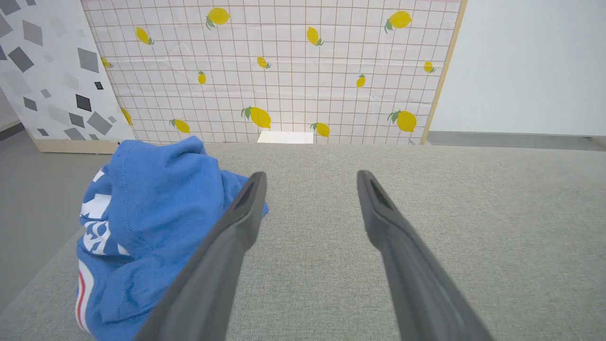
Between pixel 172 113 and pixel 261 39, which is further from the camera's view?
pixel 172 113

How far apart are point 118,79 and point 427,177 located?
101.2 cm

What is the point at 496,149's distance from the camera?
413mm

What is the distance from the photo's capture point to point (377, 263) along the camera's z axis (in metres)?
0.221

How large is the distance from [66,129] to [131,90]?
39.4cm

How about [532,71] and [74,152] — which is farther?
[74,152]

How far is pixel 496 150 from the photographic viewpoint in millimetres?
409

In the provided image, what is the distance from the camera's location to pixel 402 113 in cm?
83.5

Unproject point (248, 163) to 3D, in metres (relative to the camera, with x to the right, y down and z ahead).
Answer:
(-0.084, 0.000, 0.372)

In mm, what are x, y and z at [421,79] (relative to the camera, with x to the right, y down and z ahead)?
(397, -276, 764)

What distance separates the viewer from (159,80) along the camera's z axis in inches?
31.97

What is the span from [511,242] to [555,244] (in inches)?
2.08

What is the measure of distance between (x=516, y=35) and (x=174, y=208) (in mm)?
1195

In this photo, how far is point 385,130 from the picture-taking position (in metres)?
0.873

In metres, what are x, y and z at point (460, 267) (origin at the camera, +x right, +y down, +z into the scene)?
(0.151, 0.100, 0.216)

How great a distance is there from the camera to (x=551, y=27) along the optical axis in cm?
78.4

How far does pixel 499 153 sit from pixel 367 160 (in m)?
0.244

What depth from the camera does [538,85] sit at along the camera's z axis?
901 mm

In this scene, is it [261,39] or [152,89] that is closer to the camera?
[261,39]

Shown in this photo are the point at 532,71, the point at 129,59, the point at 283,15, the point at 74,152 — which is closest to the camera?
the point at 283,15

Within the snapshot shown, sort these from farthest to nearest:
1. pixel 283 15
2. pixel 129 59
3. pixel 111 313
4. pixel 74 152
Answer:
1. pixel 74 152
2. pixel 129 59
3. pixel 283 15
4. pixel 111 313

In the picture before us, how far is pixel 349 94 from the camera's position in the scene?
808 mm

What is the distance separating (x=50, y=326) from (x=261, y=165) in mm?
274
